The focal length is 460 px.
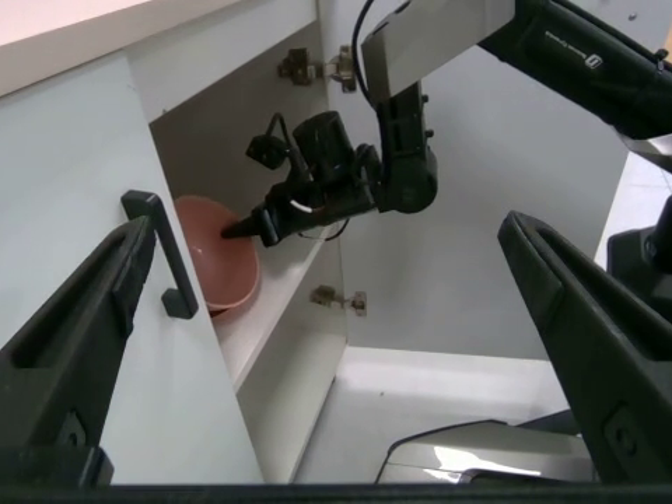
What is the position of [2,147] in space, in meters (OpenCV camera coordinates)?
(-0.139, -0.044, 0.179)

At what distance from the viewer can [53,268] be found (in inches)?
8.25

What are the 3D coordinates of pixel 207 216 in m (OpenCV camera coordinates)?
(-0.173, -0.047, 0.606)

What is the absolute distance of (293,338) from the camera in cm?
88.8

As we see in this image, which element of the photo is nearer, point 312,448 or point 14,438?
point 14,438

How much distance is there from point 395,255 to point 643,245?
1.132 ft

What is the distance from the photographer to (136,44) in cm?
25.1

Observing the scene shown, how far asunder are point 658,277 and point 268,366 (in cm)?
59.8

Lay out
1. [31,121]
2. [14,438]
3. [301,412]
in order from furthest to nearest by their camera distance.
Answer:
1. [301,412]
2. [31,121]
3. [14,438]

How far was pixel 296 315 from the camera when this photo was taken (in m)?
0.880

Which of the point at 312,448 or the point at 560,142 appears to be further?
the point at 312,448

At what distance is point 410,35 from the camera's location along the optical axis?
447mm

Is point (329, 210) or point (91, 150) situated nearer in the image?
point (91, 150)

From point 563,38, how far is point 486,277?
43.3 cm

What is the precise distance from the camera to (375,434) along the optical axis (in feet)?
2.841

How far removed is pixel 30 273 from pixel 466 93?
57.2 cm

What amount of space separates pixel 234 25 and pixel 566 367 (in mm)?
354

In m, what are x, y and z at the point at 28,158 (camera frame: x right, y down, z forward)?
(-0.136, -0.041, 0.192)

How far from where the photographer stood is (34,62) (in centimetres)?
18.5

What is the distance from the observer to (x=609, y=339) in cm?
9.2

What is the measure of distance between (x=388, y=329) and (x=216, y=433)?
526 mm

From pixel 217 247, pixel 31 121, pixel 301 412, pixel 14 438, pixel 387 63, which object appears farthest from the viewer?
pixel 301 412

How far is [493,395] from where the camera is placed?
3.076ft
